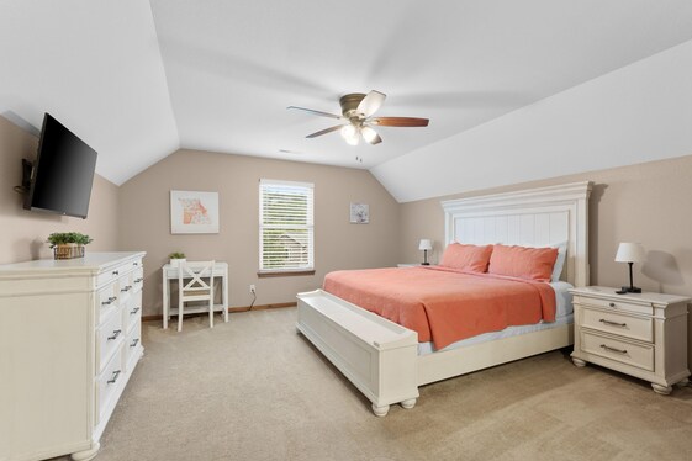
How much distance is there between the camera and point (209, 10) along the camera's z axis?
1884 mm

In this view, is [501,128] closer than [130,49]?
No

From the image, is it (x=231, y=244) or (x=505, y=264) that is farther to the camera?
(x=231, y=244)

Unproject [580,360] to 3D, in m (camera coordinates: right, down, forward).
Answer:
(2.07, 1.15, 2.79)

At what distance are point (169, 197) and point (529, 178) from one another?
15.7ft

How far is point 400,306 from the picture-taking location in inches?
99.0

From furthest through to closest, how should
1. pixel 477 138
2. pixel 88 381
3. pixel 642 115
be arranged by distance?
pixel 477 138 → pixel 642 115 → pixel 88 381

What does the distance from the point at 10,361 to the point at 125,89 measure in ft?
6.09

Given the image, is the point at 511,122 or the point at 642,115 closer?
the point at 642,115

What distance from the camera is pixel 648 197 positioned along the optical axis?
277 centimetres

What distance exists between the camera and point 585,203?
318 centimetres

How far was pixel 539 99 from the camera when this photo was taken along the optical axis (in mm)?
2917

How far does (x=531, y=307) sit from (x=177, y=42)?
339 centimetres

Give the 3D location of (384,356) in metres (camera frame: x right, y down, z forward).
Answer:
(0.26, 0.83, 2.14)

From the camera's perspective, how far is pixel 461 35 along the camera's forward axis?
2.02 metres

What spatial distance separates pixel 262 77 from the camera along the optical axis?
266cm

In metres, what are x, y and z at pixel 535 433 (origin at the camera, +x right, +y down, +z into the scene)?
(1.12, 1.19, 1.87)

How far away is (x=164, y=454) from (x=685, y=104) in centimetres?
408

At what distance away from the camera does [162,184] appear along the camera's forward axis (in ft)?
15.6

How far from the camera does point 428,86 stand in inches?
108

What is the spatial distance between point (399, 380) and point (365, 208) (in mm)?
4092

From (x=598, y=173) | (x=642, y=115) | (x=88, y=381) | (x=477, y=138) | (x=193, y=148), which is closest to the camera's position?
(x=88, y=381)

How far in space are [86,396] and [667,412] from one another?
3.48 m
